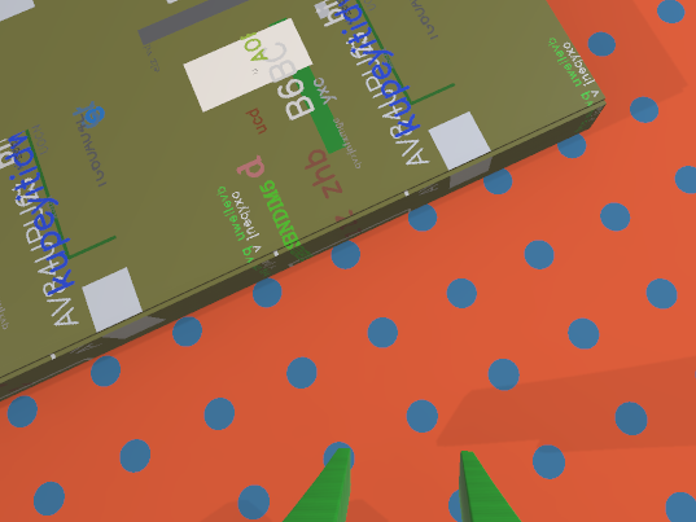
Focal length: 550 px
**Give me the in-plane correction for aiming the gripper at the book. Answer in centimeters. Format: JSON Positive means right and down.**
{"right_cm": -3.9, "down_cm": -7.1}

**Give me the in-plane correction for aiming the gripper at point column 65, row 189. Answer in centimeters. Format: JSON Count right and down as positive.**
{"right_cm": -7.8, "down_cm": -5.3}

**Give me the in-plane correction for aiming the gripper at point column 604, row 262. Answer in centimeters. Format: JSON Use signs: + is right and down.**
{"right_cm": 4.8, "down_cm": -3.5}

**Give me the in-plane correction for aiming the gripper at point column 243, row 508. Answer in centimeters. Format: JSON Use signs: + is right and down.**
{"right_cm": -3.6, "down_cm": 1.6}

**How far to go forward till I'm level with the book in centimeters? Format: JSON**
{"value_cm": 3.4}

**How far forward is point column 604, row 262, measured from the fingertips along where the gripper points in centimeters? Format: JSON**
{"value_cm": 3.0}

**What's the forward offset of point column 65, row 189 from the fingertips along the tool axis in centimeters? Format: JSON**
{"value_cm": 2.6}

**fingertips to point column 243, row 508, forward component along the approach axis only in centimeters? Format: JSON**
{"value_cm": 0.8}

